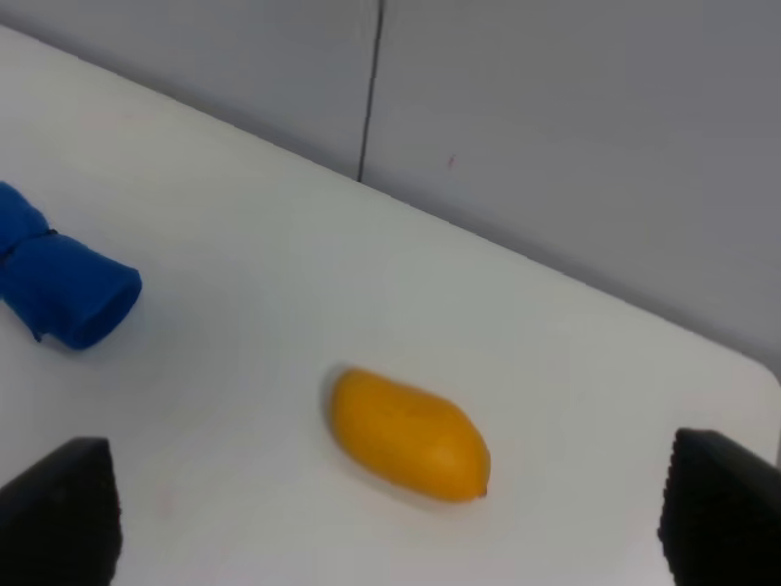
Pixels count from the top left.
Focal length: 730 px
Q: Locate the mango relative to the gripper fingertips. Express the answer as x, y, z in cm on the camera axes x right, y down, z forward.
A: (0.3, 5.5, 35.6)
